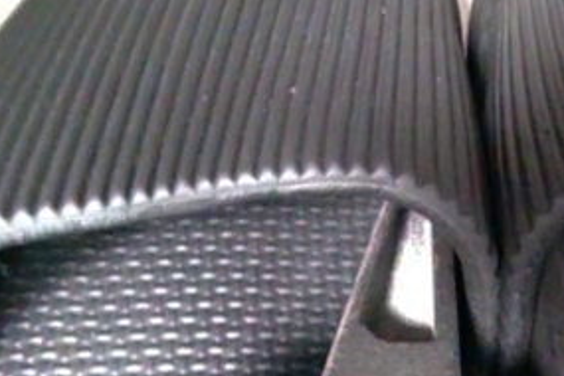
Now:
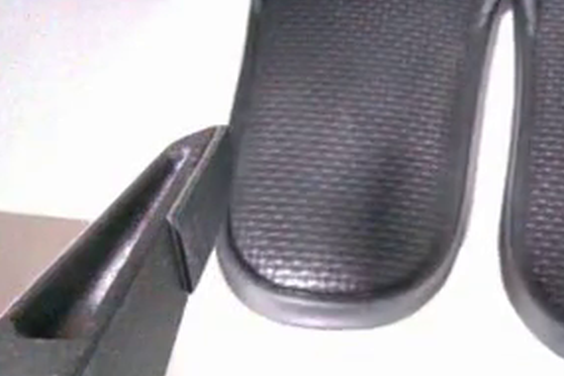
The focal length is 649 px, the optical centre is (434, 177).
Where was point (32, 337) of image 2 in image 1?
on the gripper
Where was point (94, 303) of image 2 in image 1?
on the gripper
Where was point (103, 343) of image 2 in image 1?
on the gripper
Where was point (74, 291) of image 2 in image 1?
on the gripper
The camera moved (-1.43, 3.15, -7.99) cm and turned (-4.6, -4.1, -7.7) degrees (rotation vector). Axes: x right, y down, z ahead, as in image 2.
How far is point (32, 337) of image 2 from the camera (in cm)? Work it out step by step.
Same point in image 1: it moves with the camera, so can't triangulate
Estimated depth: about 7.4 cm
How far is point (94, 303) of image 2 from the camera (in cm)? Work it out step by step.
Same point in image 1: it moves with the camera, so can't triangulate
Estimated depth: about 7.9 cm
